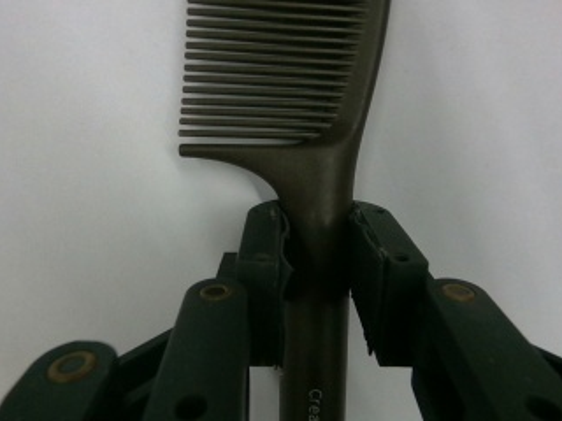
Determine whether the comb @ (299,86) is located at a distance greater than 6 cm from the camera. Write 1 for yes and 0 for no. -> 1
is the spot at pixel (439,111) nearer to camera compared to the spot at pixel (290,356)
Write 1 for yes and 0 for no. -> 0
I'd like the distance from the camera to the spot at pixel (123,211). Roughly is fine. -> ~10 cm.
